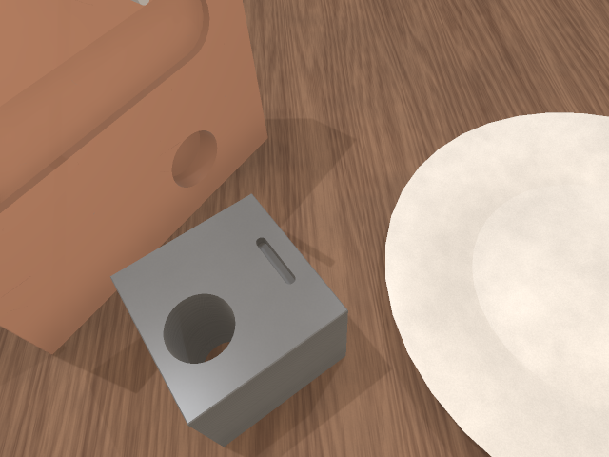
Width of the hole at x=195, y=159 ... 4.1 cm
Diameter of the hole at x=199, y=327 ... 3.3 cm
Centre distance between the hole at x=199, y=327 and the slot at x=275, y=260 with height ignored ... 4.7 cm
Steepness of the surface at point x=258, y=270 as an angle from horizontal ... 0 deg
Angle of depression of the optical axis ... 57 deg
